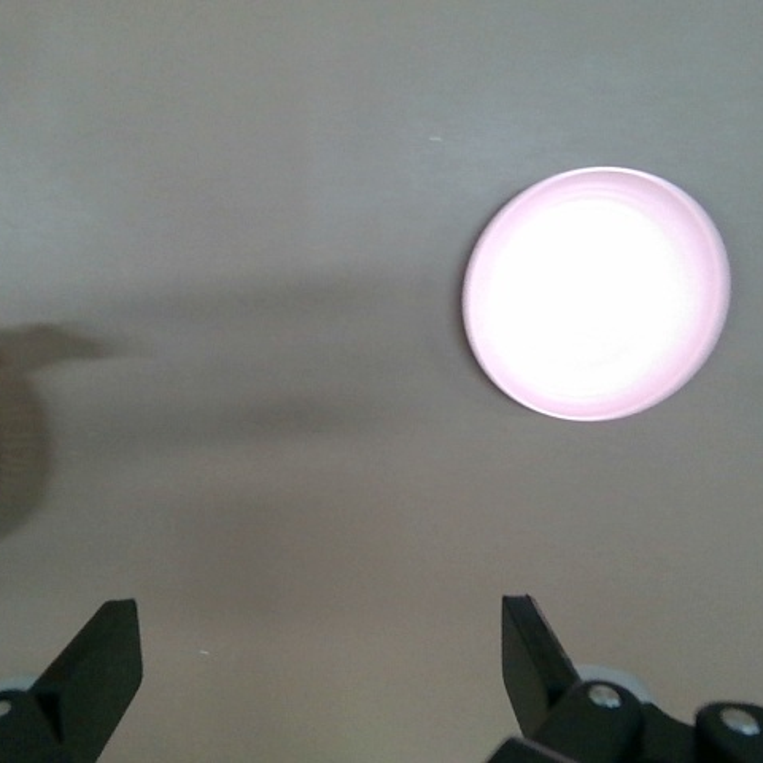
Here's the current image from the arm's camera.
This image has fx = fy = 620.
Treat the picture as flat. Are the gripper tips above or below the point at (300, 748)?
above
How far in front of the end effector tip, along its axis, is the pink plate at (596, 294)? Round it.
roughly 13in
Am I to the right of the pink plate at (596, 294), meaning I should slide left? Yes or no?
no
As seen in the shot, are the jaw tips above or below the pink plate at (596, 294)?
below
